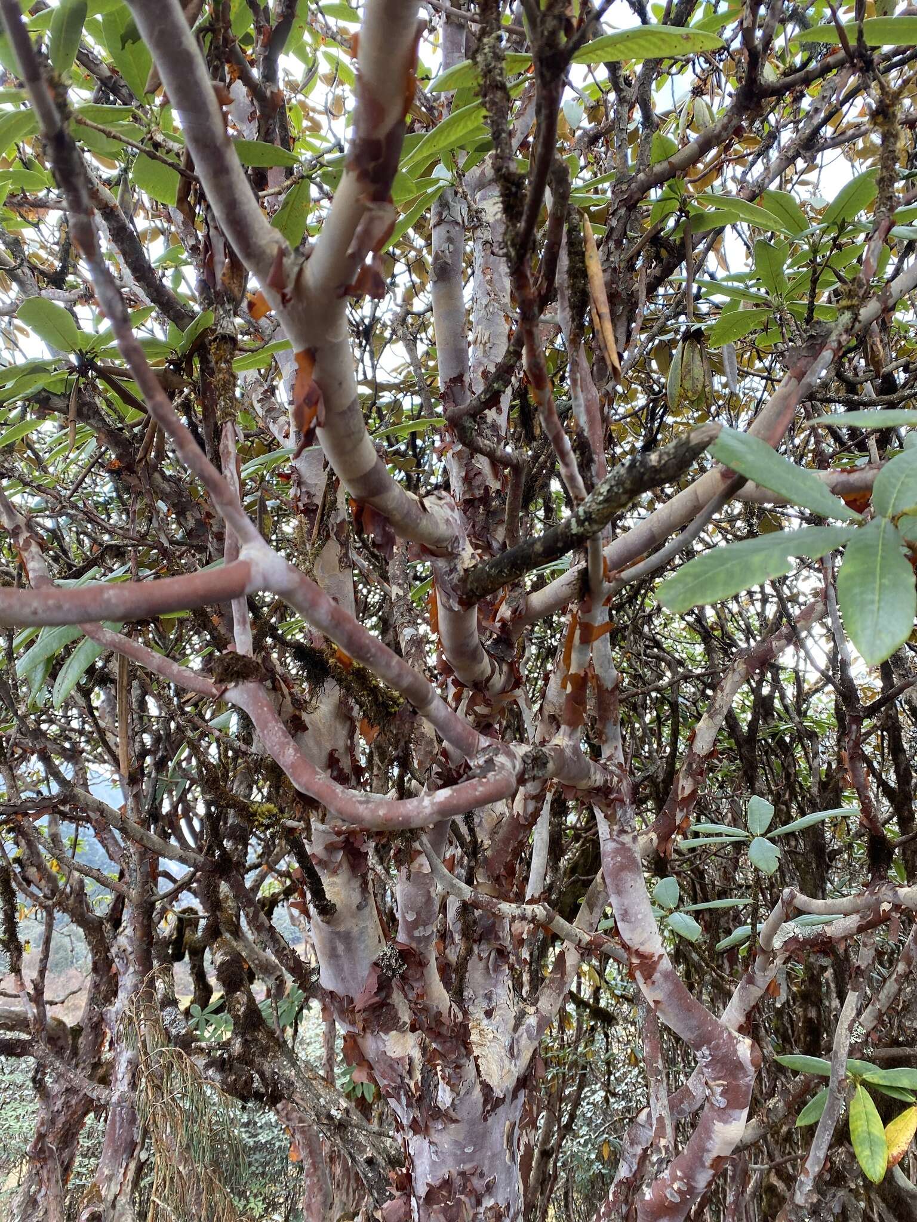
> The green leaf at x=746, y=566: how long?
13.0 centimetres
